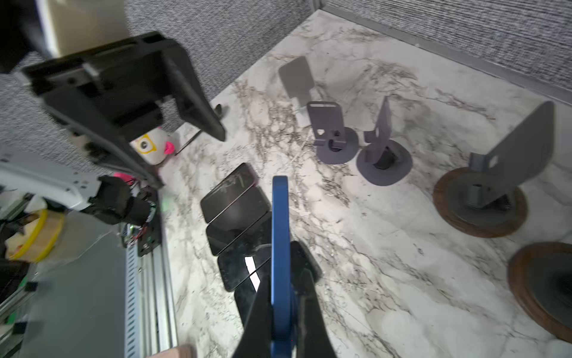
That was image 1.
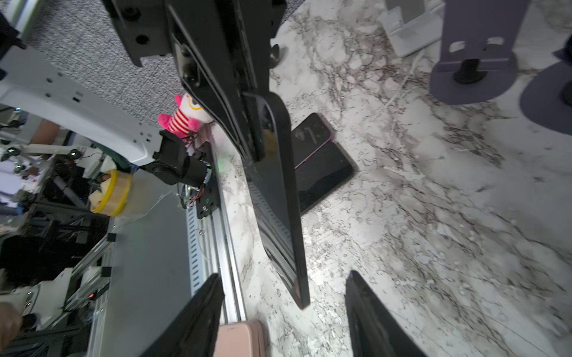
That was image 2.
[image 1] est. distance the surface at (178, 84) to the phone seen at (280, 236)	0.163 m
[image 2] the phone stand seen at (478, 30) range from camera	0.199 m
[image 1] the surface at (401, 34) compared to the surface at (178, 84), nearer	the surface at (178, 84)
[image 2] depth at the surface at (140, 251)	0.571 m
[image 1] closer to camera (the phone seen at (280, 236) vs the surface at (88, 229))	the phone seen at (280, 236)
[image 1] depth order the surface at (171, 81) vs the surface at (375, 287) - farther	the surface at (375, 287)
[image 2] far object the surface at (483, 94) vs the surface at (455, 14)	the surface at (483, 94)
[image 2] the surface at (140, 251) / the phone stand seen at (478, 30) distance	0.778 m
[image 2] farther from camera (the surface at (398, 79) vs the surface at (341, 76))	the surface at (341, 76)
